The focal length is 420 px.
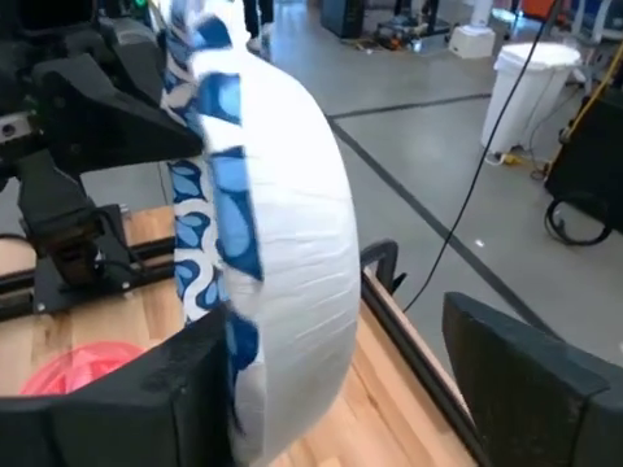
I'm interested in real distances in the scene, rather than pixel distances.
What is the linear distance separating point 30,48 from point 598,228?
248.3cm

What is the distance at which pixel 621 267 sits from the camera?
191.8cm

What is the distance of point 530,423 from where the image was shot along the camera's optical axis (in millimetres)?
72

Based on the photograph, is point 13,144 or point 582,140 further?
point 582,140

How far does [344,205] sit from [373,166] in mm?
2467

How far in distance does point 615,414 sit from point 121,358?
0.548 m

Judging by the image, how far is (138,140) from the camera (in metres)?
0.210

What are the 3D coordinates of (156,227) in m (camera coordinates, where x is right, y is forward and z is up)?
(-0.256, 0.694, 0.009)

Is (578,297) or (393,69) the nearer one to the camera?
(578,297)

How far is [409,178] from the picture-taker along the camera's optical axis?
2415mm

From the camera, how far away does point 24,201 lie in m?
0.479

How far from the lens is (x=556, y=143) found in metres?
2.779

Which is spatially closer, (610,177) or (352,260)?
(352,260)

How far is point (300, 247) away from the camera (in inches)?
3.07

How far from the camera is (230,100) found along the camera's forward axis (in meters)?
0.076

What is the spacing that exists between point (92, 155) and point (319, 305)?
0.618 ft

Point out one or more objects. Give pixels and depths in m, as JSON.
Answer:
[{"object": "plate", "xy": [278, 222], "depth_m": 0.075}]

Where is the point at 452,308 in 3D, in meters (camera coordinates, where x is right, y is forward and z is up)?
(0.034, 0.101, -0.018)
